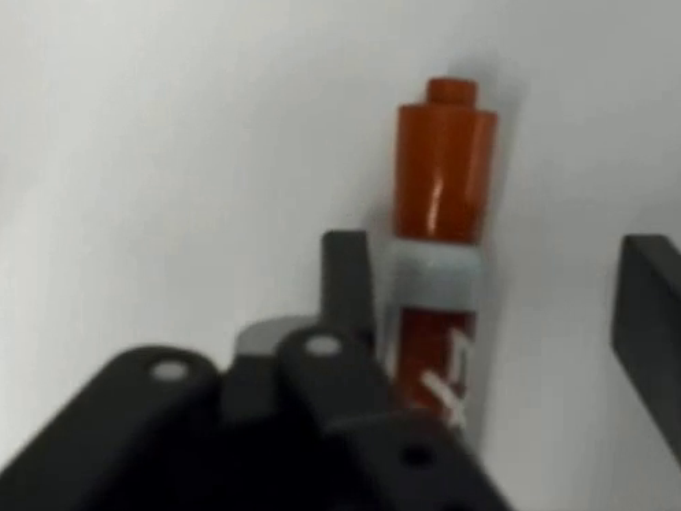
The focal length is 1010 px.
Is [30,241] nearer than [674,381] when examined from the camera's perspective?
No

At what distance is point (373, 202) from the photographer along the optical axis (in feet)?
0.618

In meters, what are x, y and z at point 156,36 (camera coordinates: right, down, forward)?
(-0.034, -0.041, 0.184)

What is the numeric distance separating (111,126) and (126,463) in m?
0.095

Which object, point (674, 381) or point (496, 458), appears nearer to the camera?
point (674, 381)

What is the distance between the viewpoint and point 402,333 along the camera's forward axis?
178mm

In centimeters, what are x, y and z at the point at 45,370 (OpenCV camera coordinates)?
(-5.5, 2.1, 18.6)

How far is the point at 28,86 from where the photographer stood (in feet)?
0.599

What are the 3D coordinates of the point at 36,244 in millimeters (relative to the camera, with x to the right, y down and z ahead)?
(-56, -2, 185)

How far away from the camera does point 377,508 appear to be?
0.299 ft

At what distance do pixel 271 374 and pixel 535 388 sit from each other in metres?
0.079

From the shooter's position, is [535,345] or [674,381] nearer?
[674,381]

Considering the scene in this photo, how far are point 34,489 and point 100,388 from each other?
0.018 m

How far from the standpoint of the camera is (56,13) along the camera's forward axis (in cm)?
18.2

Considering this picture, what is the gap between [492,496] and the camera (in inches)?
3.68

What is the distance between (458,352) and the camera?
17.9 centimetres

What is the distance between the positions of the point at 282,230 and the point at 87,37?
51 mm

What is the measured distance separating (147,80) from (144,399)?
0.287 ft

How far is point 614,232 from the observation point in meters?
0.192

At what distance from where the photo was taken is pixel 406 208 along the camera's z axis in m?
0.179

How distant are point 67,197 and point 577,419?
0.104 metres
